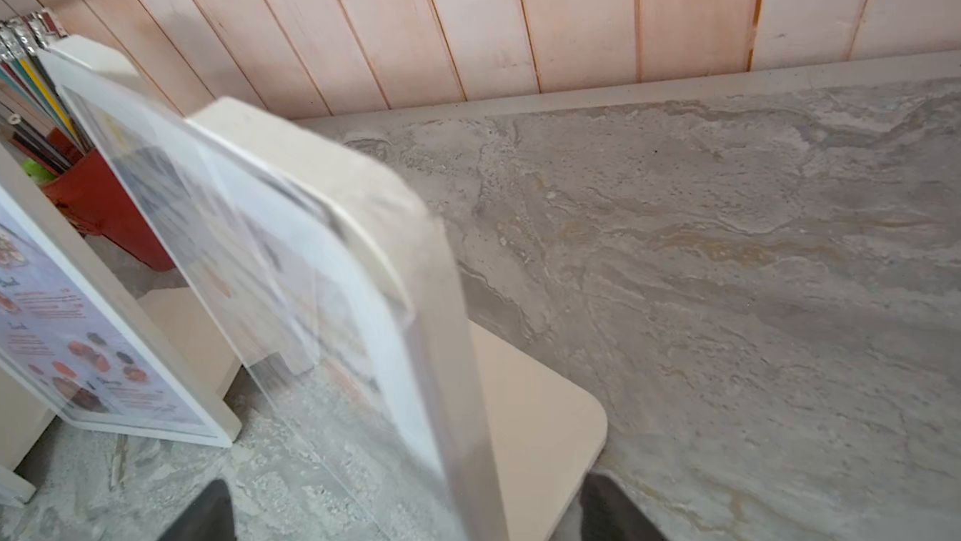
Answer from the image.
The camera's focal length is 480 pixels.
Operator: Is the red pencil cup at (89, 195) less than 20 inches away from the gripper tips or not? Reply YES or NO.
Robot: YES
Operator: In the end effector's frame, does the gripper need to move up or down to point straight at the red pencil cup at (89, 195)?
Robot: down
